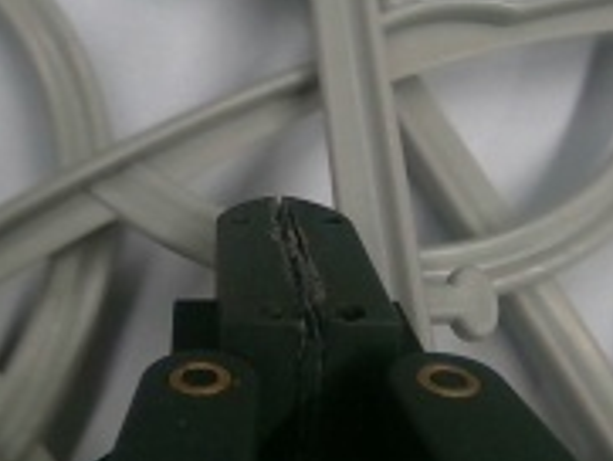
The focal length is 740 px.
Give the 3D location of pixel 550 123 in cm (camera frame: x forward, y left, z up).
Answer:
(15.5, -4.8, 2.2)

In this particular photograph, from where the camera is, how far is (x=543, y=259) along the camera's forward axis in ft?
0.429

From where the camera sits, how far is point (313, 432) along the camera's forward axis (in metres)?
0.081

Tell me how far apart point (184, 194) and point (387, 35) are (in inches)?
1.74

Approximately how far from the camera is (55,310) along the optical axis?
0.384 feet

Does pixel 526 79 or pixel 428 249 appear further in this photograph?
pixel 526 79

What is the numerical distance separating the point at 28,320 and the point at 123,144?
3.3cm

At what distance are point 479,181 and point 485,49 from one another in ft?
0.083

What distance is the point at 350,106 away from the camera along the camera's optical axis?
0.366ft

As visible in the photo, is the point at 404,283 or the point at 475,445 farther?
the point at 404,283

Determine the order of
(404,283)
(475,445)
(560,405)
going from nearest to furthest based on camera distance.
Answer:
1. (475,445)
2. (404,283)
3. (560,405)

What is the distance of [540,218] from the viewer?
133 mm

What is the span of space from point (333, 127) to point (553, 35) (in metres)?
0.065

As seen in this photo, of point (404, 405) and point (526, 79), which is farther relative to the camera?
point (526, 79)

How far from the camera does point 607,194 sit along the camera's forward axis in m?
0.138

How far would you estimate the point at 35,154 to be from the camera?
12.9cm

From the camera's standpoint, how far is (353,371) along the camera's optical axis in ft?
0.263

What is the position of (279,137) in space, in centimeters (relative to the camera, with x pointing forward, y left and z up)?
(13.8, 0.5, 1.7)

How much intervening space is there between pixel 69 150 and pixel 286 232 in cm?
4.8

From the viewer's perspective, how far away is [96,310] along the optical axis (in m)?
0.119

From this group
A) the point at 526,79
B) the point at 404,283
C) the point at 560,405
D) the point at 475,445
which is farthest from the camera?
the point at 526,79

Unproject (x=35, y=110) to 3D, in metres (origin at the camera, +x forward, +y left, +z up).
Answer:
(0.132, 0.051, 0.022)

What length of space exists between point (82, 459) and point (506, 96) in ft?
0.350
